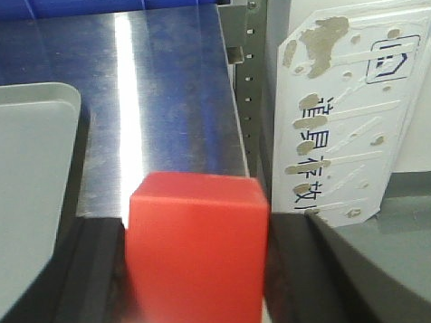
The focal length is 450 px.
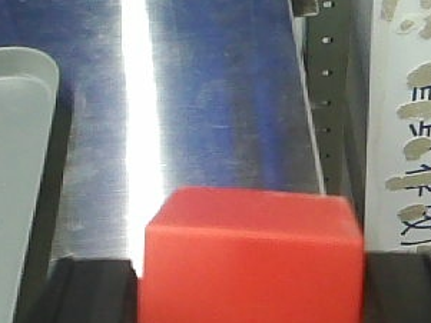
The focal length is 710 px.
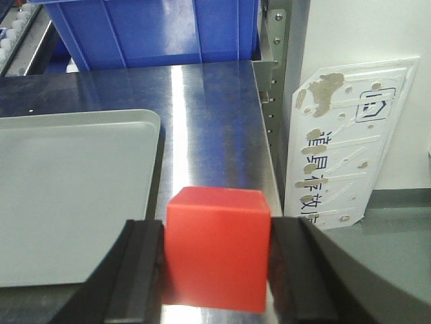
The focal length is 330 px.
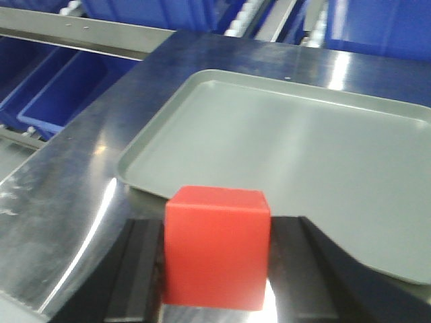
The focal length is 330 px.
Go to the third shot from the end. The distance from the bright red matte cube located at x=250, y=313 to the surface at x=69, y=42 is 36.2cm.
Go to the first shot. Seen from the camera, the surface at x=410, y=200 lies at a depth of 129.9cm.
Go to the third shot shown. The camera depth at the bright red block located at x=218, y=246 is 10.1cm.
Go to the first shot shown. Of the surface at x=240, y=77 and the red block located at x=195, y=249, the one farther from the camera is the surface at x=240, y=77.
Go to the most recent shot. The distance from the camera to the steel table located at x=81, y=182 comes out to 38.3cm.
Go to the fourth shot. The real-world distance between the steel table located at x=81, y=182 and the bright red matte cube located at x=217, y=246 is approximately 32.0cm.
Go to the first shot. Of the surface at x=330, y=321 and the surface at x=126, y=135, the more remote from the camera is the surface at x=126, y=135.
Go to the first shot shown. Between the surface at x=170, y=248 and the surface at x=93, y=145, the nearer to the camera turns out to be the surface at x=170, y=248.
